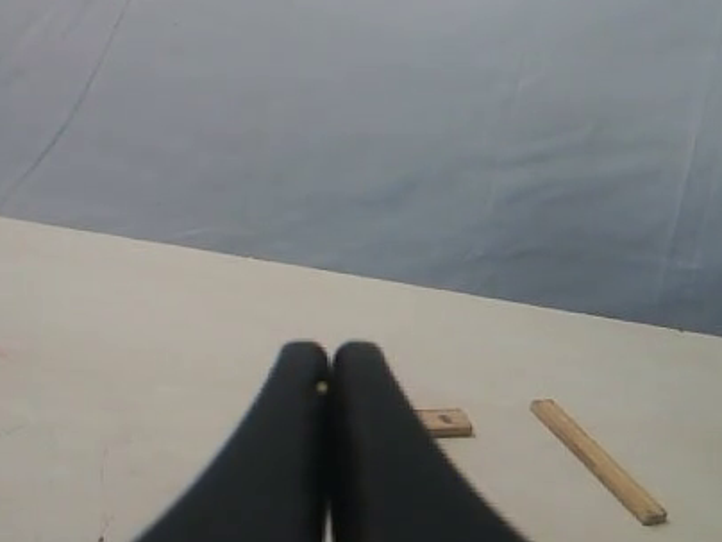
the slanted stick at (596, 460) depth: 578mm.
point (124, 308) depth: 595mm.
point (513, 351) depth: 700mm.
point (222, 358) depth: 573mm.
